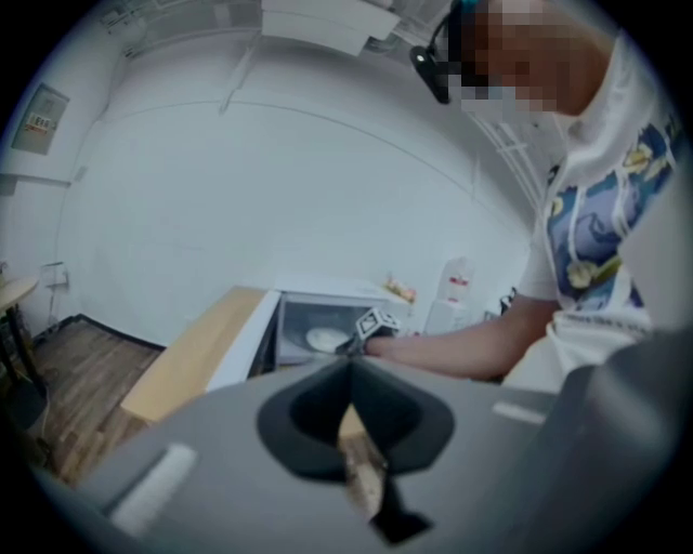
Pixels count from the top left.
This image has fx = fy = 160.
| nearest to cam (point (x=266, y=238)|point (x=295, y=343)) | point (x=295, y=343) |
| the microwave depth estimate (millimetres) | 765 |
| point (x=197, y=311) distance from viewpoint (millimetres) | 926 |
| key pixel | No key visible. |
